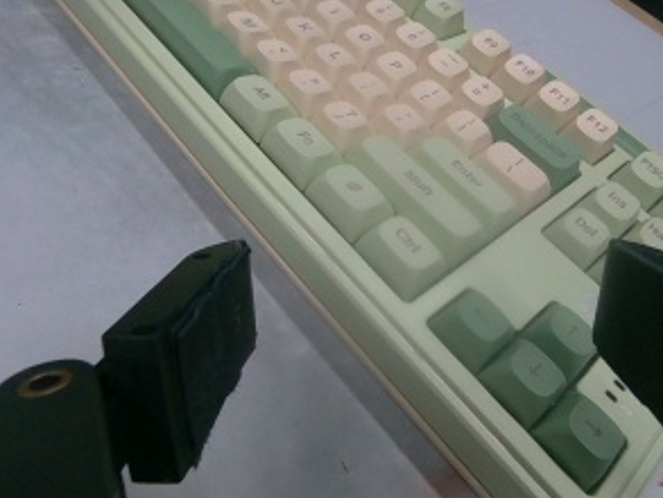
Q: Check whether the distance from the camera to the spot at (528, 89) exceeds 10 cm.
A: Yes
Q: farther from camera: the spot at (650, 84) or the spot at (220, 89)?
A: The spot at (650, 84)
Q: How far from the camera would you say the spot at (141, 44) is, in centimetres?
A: 18.0 cm
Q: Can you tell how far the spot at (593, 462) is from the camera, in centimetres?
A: 10.8 cm
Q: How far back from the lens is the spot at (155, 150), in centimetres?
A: 17.9 cm
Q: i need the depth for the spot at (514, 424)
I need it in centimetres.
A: 11.7 cm
